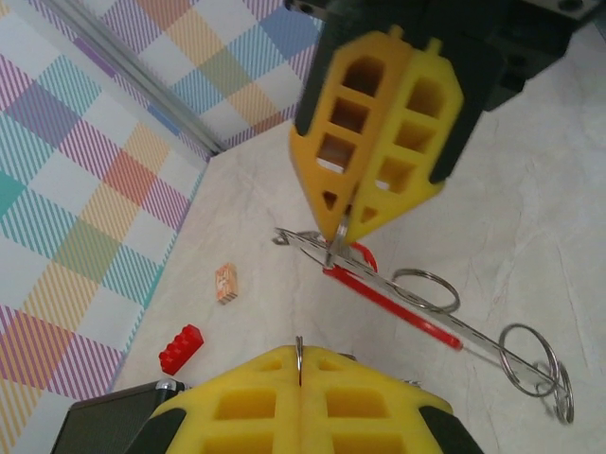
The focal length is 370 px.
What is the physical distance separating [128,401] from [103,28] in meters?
0.705

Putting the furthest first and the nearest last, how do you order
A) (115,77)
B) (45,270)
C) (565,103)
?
(115,77)
(45,270)
(565,103)

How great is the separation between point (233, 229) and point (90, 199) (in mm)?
275

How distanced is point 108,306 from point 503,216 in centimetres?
62.3

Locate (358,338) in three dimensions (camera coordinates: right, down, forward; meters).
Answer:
(0.061, 0.110, 0.372)

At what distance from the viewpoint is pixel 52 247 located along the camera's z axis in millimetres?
601

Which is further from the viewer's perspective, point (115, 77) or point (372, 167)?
point (115, 77)

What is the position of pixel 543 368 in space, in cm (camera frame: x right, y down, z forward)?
(17.8, 10.2, 26.6)

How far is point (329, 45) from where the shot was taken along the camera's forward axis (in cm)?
10.3

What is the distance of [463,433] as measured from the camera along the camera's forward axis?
0.186 feet

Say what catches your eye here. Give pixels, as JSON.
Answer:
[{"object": "keyring", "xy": [445, 322]}]

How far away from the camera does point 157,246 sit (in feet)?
2.480

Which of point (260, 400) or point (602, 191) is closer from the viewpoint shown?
point (260, 400)

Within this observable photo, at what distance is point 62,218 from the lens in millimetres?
624

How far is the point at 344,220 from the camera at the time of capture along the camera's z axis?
0.119 meters

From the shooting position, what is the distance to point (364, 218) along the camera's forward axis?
12.0cm

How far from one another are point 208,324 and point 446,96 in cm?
48.6

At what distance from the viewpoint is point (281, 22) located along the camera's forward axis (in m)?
0.681
